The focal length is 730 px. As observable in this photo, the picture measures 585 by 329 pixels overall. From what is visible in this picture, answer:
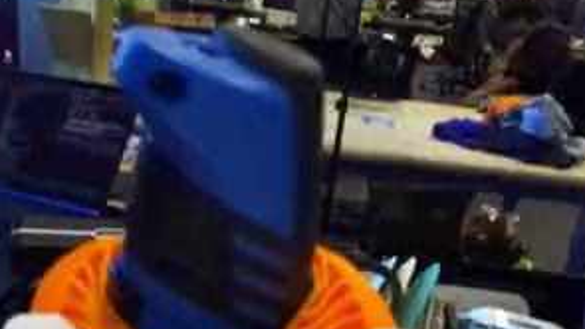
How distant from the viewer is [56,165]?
108.5 cm

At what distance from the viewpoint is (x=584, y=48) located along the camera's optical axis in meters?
5.76

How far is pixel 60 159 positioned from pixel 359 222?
2182 millimetres

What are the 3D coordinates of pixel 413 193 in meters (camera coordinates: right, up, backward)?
(0.469, -0.117, -2.932)

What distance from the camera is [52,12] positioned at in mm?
2339

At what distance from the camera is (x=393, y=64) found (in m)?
3.30

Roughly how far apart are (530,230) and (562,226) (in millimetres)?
227

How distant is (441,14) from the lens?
19.348 feet

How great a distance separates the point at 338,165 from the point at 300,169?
2093 mm

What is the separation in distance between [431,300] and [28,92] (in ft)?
2.31

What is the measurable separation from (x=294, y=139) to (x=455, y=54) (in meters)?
5.61

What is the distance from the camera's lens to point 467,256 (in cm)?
292.2

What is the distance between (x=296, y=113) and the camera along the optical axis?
6.21 inches

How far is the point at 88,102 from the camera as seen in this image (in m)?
1.10

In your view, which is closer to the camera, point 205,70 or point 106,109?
point 205,70

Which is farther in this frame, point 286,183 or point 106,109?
point 106,109

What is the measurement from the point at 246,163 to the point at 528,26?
5.13 m

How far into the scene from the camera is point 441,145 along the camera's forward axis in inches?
98.09

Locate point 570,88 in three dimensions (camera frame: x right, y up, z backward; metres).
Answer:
(1.981, 0.538, -5.560)

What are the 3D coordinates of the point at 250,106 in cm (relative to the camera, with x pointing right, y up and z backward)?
(-0.9, 1.2, -15.8)
